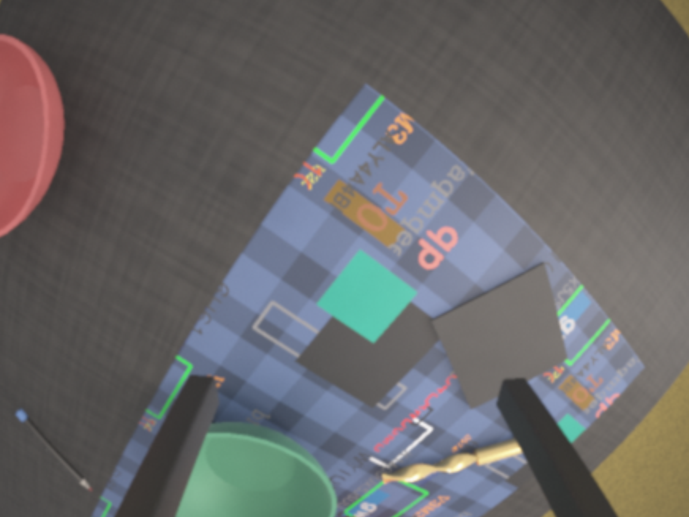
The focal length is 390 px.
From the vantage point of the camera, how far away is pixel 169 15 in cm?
16.6

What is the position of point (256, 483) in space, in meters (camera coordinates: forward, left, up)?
(0.252, 0.065, -0.167)

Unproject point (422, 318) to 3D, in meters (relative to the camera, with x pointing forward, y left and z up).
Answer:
(0.220, -0.045, -0.034)

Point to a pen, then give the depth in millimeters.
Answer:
[51, 448], 242 millimeters

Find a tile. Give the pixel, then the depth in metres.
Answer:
(503,335), 0.223 metres

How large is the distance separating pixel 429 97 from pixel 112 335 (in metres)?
0.234

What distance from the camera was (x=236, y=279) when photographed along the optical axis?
210mm

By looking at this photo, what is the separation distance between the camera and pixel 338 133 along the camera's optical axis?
0.190 m

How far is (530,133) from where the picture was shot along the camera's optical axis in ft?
0.627

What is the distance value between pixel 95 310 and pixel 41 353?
7.3 cm

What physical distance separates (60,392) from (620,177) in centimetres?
41.8

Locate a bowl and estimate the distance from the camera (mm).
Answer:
(256, 489), 254 mm

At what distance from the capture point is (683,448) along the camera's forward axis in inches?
59.12

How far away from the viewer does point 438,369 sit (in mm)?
231

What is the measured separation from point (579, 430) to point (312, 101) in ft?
1.003

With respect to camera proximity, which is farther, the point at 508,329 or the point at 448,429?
the point at 448,429

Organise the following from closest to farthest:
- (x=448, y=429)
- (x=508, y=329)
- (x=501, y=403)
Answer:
(x=501, y=403)
(x=508, y=329)
(x=448, y=429)

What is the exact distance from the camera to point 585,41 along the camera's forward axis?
175 mm

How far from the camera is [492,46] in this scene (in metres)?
0.177
